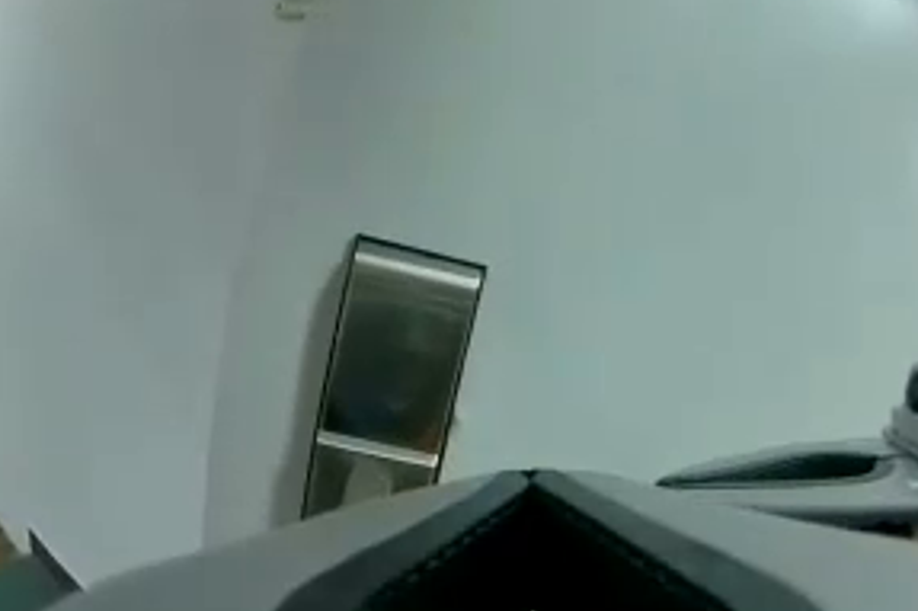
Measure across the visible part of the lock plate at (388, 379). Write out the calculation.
Real size: about 6.0 cm
Edges: (325, 374), (457, 403)
Size in pixels = sqrt((457 - 325)^2 + (403 - 374)^2) = 135 px
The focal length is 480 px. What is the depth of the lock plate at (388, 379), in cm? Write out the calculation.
Depth = focal length * real size / size in pixels = 480 * 6.0 / 135 = 21.3 cm
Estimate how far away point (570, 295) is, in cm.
22.6
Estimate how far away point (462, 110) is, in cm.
21.6
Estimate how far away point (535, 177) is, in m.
0.22
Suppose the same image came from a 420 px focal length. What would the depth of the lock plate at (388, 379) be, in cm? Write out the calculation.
Depth = focal length * real size / size in pixels = 420 * 6.0 / 135 = 18.7 cm
